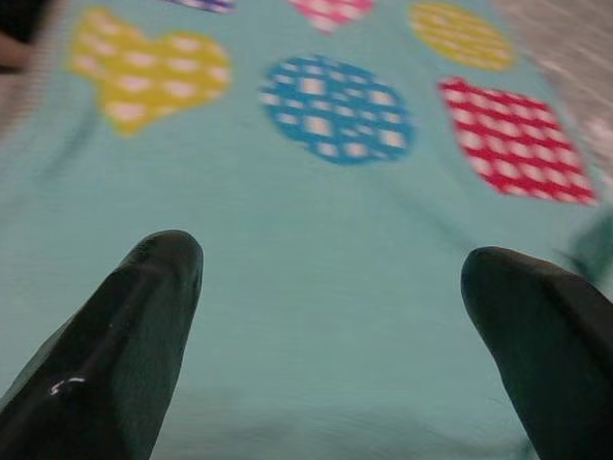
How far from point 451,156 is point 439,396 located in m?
0.202

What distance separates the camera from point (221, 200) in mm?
255

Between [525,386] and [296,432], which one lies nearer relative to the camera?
[525,386]

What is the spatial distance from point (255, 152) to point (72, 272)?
0.446ft

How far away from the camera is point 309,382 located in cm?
20.5

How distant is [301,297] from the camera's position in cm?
23.1

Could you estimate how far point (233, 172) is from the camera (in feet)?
0.889

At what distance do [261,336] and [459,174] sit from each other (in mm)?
215

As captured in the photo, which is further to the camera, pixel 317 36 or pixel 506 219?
pixel 317 36

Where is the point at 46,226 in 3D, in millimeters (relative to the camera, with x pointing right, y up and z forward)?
(-131, 2, 212)

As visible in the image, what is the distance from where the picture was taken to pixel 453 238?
0.290 meters

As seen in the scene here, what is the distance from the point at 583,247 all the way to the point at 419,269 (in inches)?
6.28

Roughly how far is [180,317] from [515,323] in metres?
0.066

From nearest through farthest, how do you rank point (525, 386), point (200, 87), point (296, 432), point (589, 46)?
point (525, 386) < point (296, 432) < point (200, 87) < point (589, 46)

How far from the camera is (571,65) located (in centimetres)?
53.9

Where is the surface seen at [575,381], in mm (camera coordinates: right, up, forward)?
(41, -23, 64)

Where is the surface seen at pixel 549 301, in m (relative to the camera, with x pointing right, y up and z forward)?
(0.041, -0.012, 0.071)

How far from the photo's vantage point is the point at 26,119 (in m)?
0.247

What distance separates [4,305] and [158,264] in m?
0.152

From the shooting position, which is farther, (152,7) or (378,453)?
(152,7)

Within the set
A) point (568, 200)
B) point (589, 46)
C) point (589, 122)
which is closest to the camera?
point (568, 200)

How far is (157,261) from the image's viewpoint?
80 mm

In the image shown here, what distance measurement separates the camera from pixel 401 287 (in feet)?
0.831
